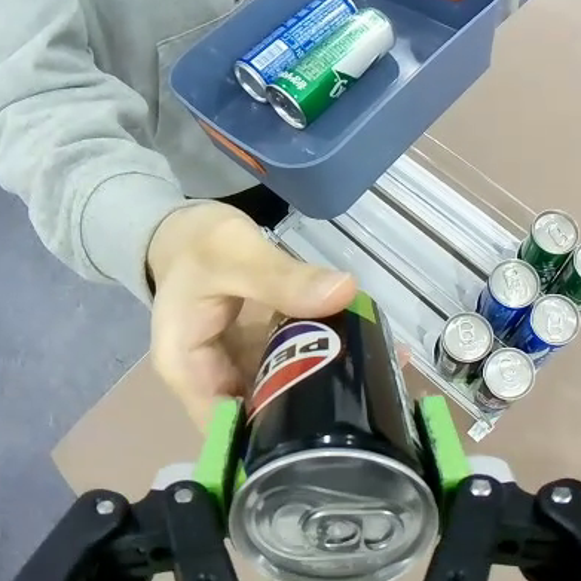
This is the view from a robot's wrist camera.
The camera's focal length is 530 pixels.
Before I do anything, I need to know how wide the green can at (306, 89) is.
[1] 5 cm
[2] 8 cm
1
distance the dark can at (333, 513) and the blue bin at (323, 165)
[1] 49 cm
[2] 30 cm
2
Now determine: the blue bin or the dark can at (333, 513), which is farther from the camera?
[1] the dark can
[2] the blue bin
2
